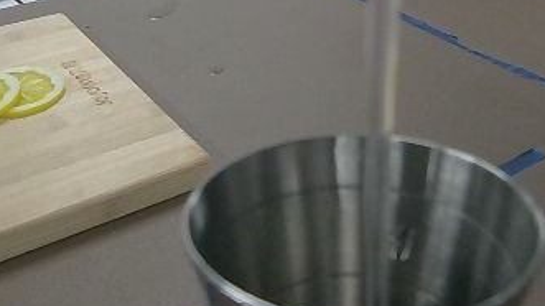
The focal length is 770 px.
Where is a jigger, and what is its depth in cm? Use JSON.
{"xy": [288, 239], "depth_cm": 12.9}
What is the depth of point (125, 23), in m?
0.607
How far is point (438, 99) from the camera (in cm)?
49.7
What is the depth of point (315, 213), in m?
0.130
